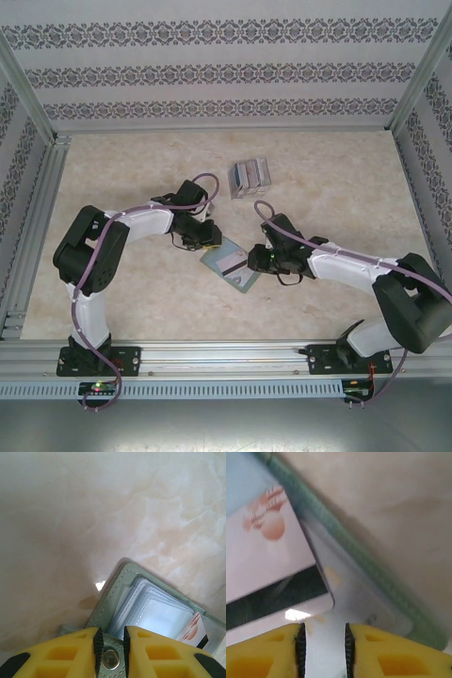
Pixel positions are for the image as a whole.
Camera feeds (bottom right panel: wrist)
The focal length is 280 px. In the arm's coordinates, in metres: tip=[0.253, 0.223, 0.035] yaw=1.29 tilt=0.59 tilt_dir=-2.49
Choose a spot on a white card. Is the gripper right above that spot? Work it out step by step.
White card: pixel (250, 571)
Spot straight below the gripper: (353, 611)
Offset right in the picture ≈ -0.047 m
Offset up in the picture ≈ 0.014 m
Picture right, in the arm's axes = (cos(yaw), sin(yaw)) = (cos(1.29), sin(1.29)) = (0.277, 0.961)
Picture up, in the arm's axes = (-sin(yaw), cos(yaw)) = (-0.961, 0.277)
Move = offset right · picture right + offset up · picture up = -0.047 · (0.277, 0.961) + 0.014 · (-0.961, 0.277) = (-0.026, -0.041) m
Goal = tip + move = (0.253, 0.223) + (-0.026, -0.041) = (0.227, 0.182) m
Distance to move = √((-0.026)² + (-0.041)²) = 0.049 m
Lined up (within 0.02 m)? 0.049 ≥ 0.02, so no
